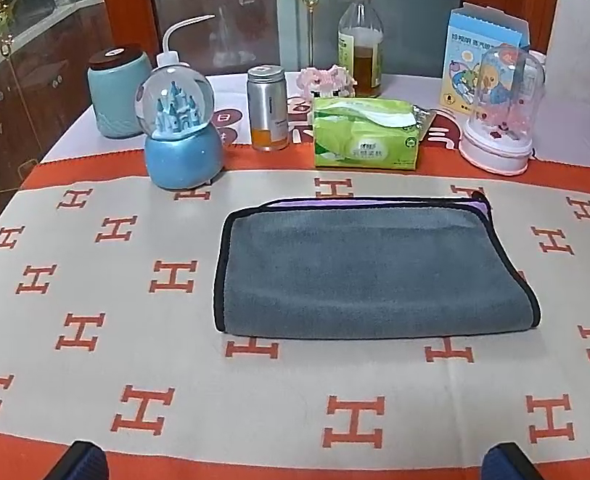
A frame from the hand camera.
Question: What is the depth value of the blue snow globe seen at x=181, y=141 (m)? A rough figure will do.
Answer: 0.52

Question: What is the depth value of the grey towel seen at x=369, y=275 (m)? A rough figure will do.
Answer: 0.43

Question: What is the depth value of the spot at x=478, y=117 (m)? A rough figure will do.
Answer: 0.57

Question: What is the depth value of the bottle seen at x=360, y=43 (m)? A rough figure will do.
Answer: 0.68

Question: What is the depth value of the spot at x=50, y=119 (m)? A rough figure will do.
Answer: 1.00

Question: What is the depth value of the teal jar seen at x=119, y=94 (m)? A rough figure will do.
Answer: 0.63

